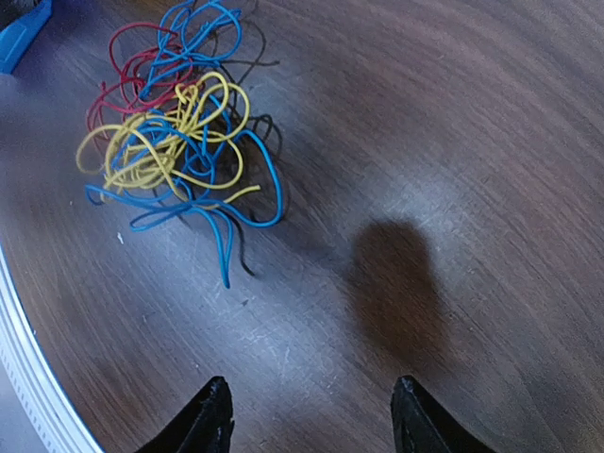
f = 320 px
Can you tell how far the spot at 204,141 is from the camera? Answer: The depth is 0.158m.
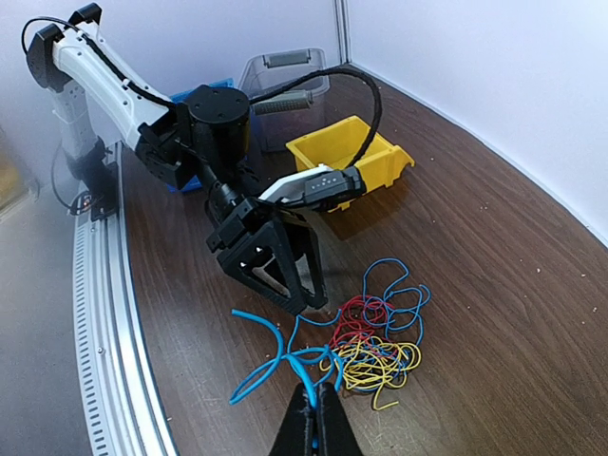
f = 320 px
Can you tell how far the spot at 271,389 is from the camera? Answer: The depth is 0.342m.
